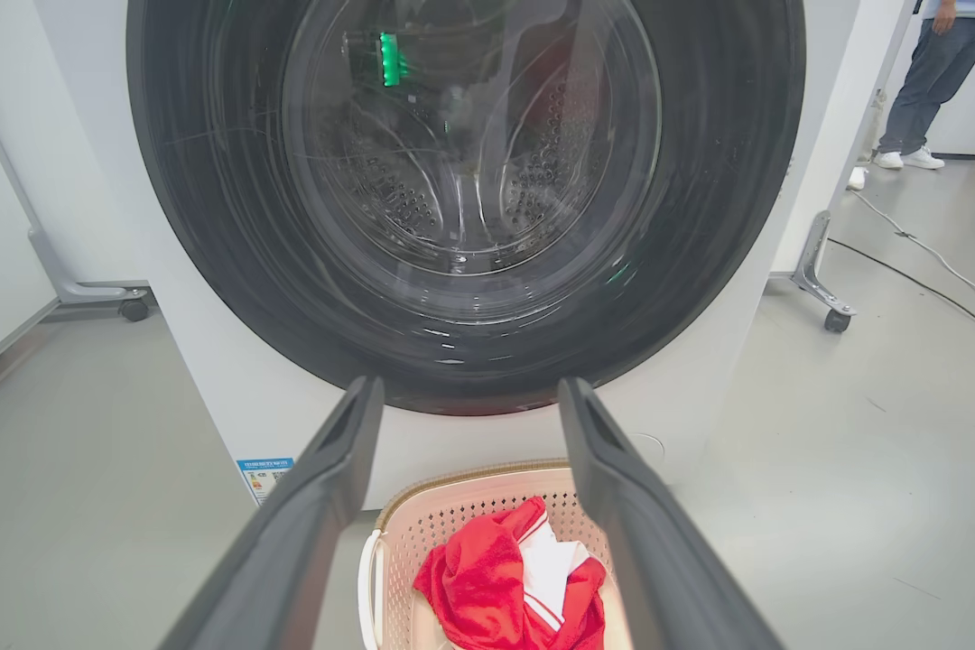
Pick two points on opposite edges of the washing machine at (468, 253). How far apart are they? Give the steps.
True size ≈ 50.6 cm
Edge pixels: (139, 253), (773, 253)
Size in the image = 773 − 139 = 634 px
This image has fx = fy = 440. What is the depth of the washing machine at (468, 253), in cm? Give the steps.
Distance from the camera = focal length × true size ÷ size in the image = 440 × 50.6 ÷ 634 = 35.1 cm
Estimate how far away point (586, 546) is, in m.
0.471
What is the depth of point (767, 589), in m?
0.459
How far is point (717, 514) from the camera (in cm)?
53.3
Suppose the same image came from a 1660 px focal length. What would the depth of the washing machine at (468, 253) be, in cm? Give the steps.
Distance from the camera = focal length × true size ÷ size in the image = 1660 × 50.6 ÷ 634 = 132.5 cm
